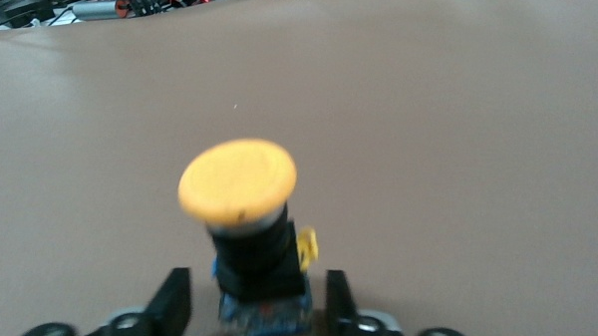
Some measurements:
Measured sideways from the fingers, the position of the button at x=237, y=179 is 0.004 m left.
The TCP, moving up or down in the tool frame to center on the button at x=237, y=179, needs to go 0.059 m up.
